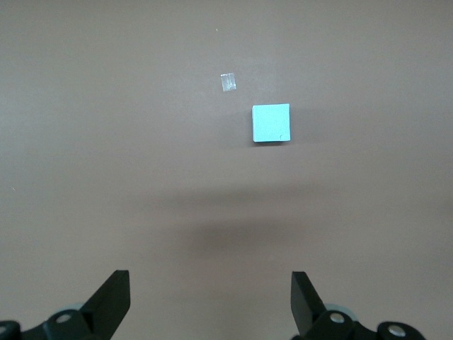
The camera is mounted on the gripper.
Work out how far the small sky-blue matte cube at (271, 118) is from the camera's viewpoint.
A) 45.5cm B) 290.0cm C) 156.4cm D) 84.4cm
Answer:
A
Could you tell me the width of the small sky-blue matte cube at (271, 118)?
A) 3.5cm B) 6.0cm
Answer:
B
